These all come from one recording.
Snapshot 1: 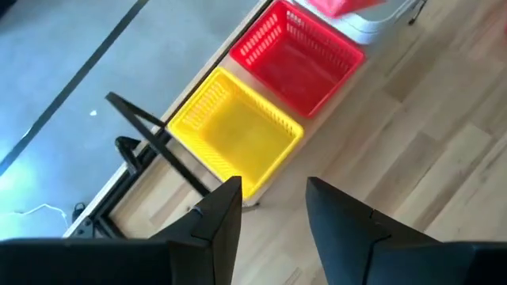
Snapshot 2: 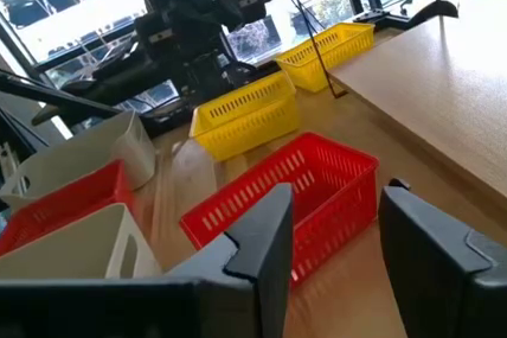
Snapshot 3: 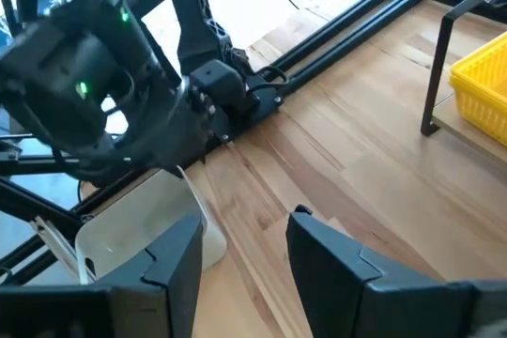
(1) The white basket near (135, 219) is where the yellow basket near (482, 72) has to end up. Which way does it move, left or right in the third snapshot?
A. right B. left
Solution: B.
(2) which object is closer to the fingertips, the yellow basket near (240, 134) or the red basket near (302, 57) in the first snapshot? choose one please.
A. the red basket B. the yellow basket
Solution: B.
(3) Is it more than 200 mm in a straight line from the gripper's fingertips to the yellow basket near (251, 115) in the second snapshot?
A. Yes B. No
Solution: A.
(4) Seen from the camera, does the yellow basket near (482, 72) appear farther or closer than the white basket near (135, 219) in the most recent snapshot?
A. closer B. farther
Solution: A.
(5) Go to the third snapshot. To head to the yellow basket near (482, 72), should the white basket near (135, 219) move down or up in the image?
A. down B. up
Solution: B.
